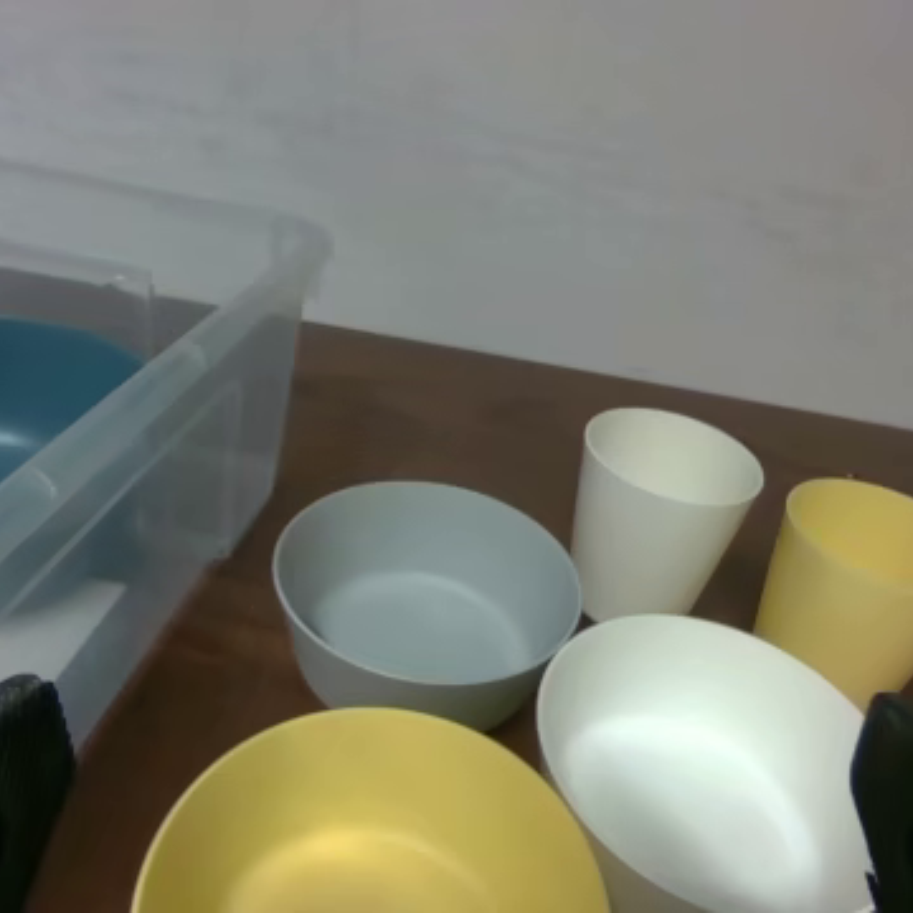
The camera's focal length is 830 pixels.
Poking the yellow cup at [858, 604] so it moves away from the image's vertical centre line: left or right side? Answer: left
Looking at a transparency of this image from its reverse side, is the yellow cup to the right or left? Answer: left
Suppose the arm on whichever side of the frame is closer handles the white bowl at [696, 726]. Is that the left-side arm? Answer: no
